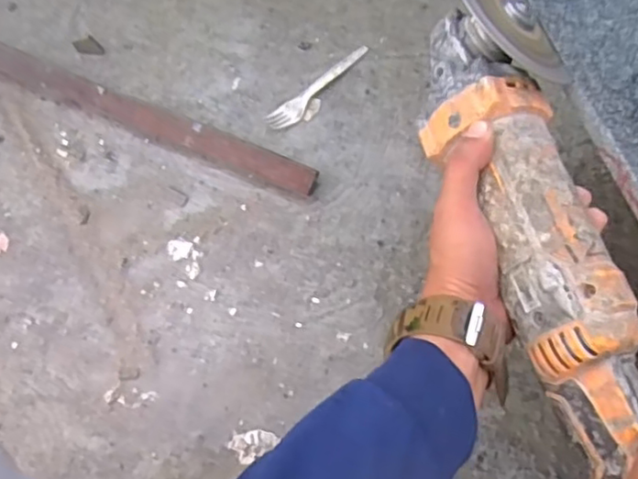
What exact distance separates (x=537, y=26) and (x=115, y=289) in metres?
0.443

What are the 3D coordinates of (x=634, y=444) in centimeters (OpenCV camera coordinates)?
(16.1, 10.4, 32.1)

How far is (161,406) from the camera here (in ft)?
1.910

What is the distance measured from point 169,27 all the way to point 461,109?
1.499 ft

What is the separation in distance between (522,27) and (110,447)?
0.485 m

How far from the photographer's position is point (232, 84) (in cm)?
69.6

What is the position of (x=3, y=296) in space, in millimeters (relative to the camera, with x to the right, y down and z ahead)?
(-313, 57, 625)

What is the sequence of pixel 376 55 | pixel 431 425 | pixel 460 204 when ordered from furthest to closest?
pixel 376 55, pixel 460 204, pixel 431 425

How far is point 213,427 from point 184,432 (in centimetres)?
2.6

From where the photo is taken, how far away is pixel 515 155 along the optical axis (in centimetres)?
36.8

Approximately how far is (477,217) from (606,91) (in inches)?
4.86

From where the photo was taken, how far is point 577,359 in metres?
0.332

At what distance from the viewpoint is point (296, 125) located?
0.673 metres

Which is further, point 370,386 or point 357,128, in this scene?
point 357,128

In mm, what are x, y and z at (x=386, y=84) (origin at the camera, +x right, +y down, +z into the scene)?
(73, -168, 687)

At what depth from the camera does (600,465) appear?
32.9 centimetres

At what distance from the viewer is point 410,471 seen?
297mm

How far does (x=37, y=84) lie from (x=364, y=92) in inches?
14.04

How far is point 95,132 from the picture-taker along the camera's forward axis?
67.8cm

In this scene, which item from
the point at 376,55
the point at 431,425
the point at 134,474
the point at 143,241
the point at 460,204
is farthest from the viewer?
the point at 376,55

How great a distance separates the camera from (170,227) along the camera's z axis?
641 mm

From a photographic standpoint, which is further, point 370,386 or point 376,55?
point 376,55

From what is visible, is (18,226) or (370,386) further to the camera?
(18,226)
